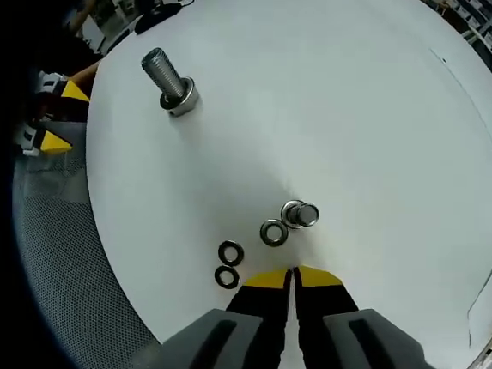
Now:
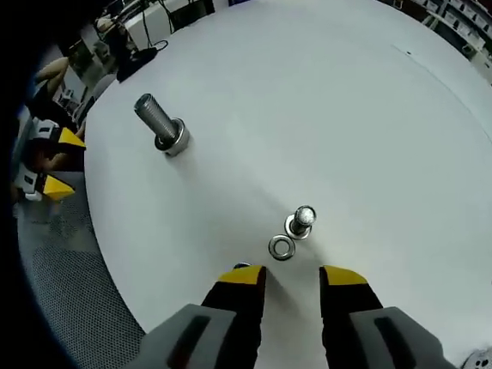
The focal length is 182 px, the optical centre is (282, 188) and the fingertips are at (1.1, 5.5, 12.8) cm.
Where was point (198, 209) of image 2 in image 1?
[195, 178]
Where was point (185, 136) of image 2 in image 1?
[193, 97]
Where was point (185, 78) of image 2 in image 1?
[205, 37]
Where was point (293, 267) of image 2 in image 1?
[282, 254]
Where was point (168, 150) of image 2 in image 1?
[173, 109]
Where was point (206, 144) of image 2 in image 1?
[215, 109]
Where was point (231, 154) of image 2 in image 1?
[239, 124]
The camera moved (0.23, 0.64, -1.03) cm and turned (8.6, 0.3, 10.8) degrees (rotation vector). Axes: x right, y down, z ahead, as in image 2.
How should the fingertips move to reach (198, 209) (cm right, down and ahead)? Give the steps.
Match in image 1: (195, 178)
Lens distortion: too large to triangulate
Estimated depth ≈ 13.9 cm
Right of the camera ≈ -7.0 cm
Down from the camera ≈ 1.8 cm
From the fingertips = (right, down, depth) - fingertips = (-7.0, 1.8, 13.9) - (1.1, 5.5, 12.8) = (-8.1, -3.7, 1.1) cm
Would the fingertips close on that exact spot? no
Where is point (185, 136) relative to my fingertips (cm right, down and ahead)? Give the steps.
Match in image 1: (193, 97)
Lens distortion: too large to triangulate
Estimated depth ≈ 15.0 cm
Right of the camera ≈ -9.4 cm
Down from the camera ≈ -4.9 cm
From the fingertips = (right, down, depth) - fingertips = (-9.4, -4.9, 15.0) - (1.1, 5.5, 12.8) = (-10.5, -10.4, 2.2) cm
Would the fingertips close on that exact spot? no
